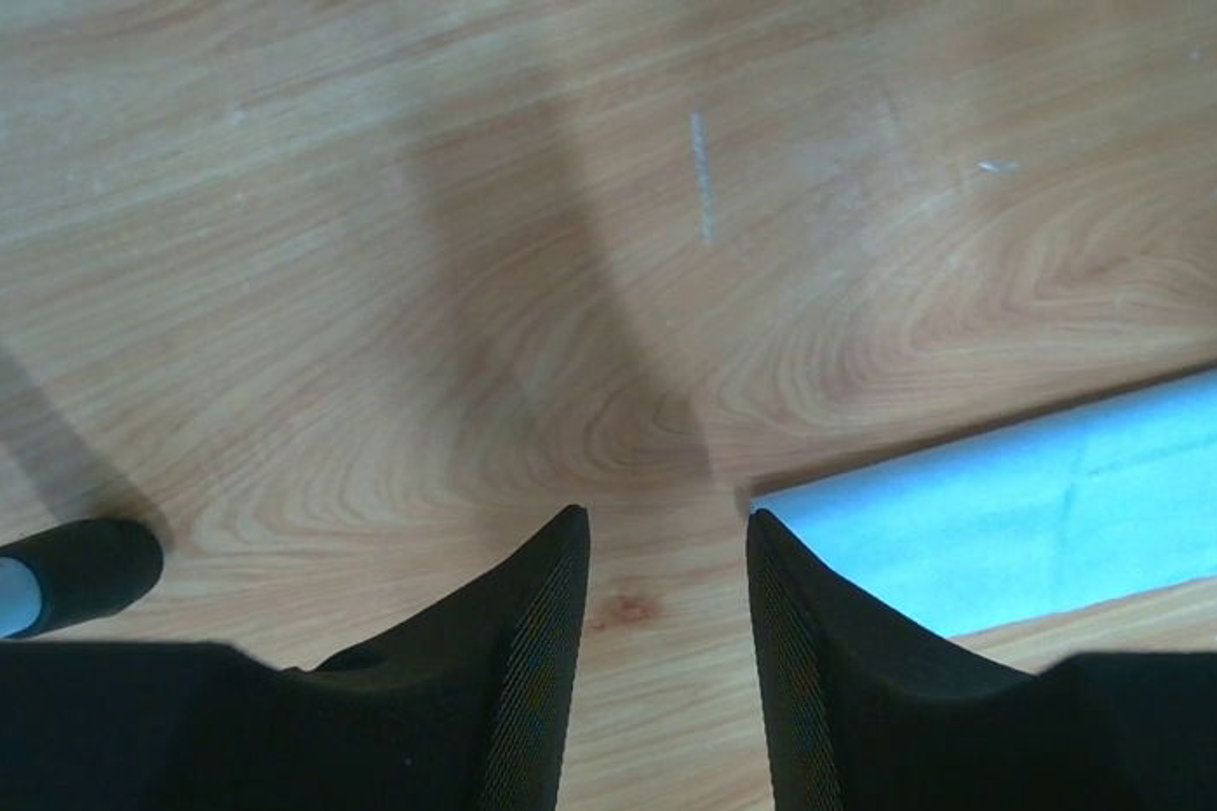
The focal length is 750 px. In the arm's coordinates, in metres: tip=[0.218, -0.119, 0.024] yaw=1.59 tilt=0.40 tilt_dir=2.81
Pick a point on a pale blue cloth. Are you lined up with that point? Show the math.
Pale blue cloth: pixel (1101, 503)
Spot straight below the gripper: (652, 472)
Error right in the picture ≈ 0.112 m
Error up in the picture ≈ -0.016 m
Picture right, in the arm's axes = (cos(yaw), sin(yaw)) = (cos(1.59), sin(1.59)) = (-0.019, 1.000)
Picture up, in the arm's axes = (-sin(yaw), cos(yaw)) = (-1.000, -0.019)
Move = error right * picture right + error up * picture up = 0.112 * (-0.019, 1.000) + (-0.016) * (-1.000, -0.019) = (0.014, 0.112) m
New position = tip + move = (0.218, -0.119) + (0.014, 0.112) = (0.232, -0.007) m
Length of the move = sqrt(0.014^2 + 0.112^2) = 0.113 m
Lined up (within 0.02 m)? 0.113 >= 0.02, so no
